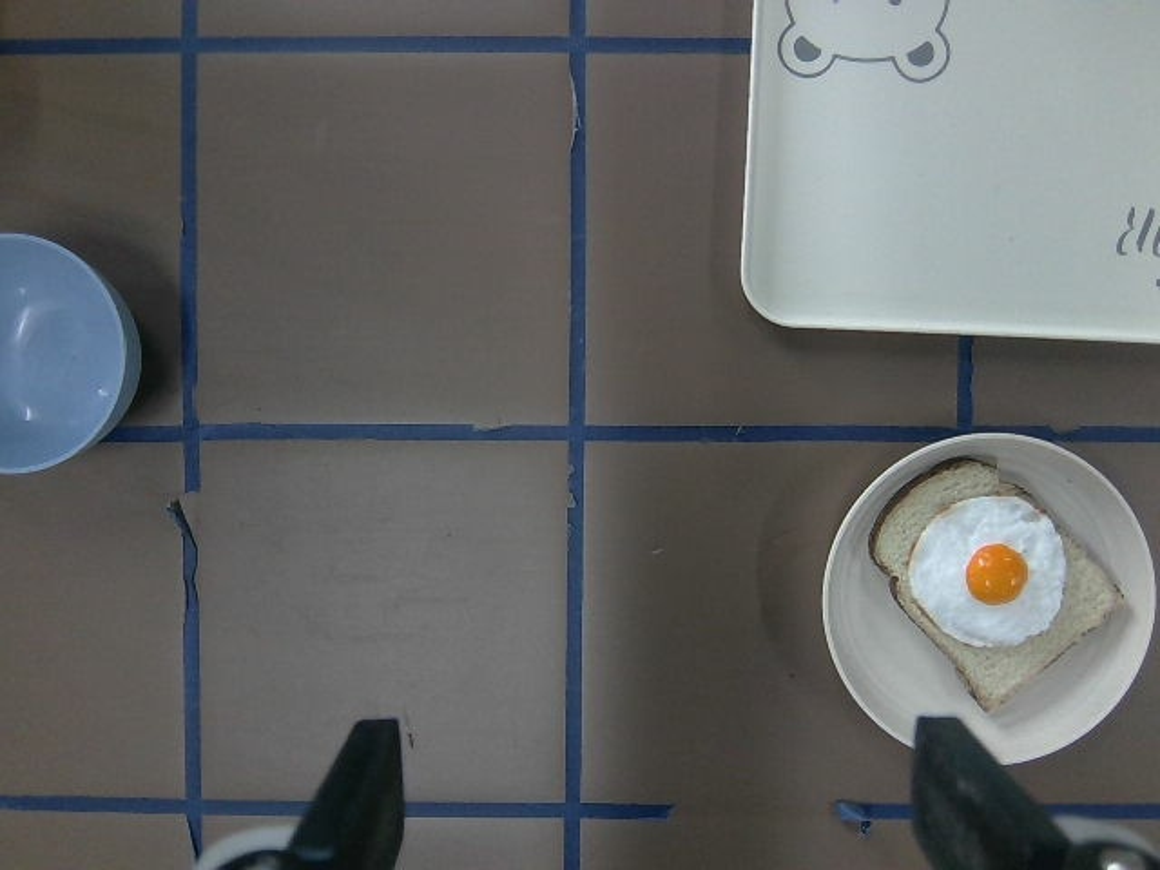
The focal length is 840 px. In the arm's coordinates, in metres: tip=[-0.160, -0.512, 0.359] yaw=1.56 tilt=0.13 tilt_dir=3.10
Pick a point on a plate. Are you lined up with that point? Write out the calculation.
Plate: pixel (896, 675)
Spot straight below the gripper: (608, 538)
Offset right in the picture ≈ 0.176 m
Offset up in the picture ≈ -0.087 m
Picture right, in the arm's axes = (cos(yaw), sin(yaw)) = (cos(1.56), sin(1.56)) = (0.011, 1.000)
Picture up, in the arm's axes = (-sin(yaw), cos(yaw)) = (-1.000, 0.011)
Move = offset right * picture right + offset up * picture up = 0.176 * (0.011, 1.000) + (-0.087) * (-1.000, 0.011) = (0.089, 0.175) m
Target = tip + move = (-0.160, -0.512) + (0.089, 0.175) = (-0.071, -0.337) m
Length of the move = sqrt(0.089^2 + 0.175^2) = 0.196 m
Lined up (within 0.02 m)? 0.196 >= 0.02, so no
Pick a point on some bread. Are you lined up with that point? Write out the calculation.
Bread: pixel (992, 671)
Spot straight below the gripper: (608, 538)
Offset right in the picture ≈ 0.230 m
Offset up in the picture ≈ -0.084 m
Picture right, in the arm's axes = (cos(yaw), sin(yaw)) = (cos(1.56), sin(1.56)) = (0.011, 1.000)
Picture up, in the arm's axes = (-sin(yaw), cos(yaw)) = (-1.000, 0.011)
Move = offset right * picture right + offset up * picture up = 0.230 * (0.011, 1.000) + (-0.084) * (-1.000, 0.011) = (0.087, 0.229) m
Target = tip + move = (-0.160, -0.512) + (0.087, 0.229) = (-0.073, -0.283) m
Length of the move = sqrt(0.087^2 + 0.229^2) = 0.245 m
Lined up (within 0.02 m)? 0.245 >= 0.02, so no
